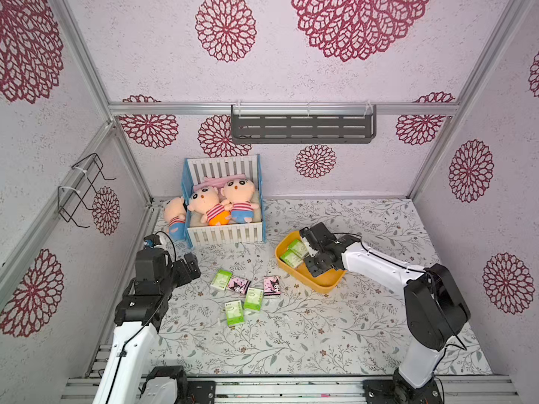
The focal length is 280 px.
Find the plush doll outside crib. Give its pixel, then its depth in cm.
(174, 208), 108.6 cm
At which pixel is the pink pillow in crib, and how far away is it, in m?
(217, 182), 1.152 m
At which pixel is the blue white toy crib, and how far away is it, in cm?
(222, 195), 107.0 cm
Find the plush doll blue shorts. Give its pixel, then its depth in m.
(238, 194), 1.049 m
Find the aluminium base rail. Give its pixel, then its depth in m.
(237, 396), 0.768 m
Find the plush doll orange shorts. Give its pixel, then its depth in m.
(207, 202), 1.037 m
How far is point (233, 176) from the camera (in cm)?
115.3
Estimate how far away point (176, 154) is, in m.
1.113
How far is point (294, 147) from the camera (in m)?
1.102
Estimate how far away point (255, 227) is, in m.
1.027
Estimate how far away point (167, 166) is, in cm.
115.4
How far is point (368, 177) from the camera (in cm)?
122.0
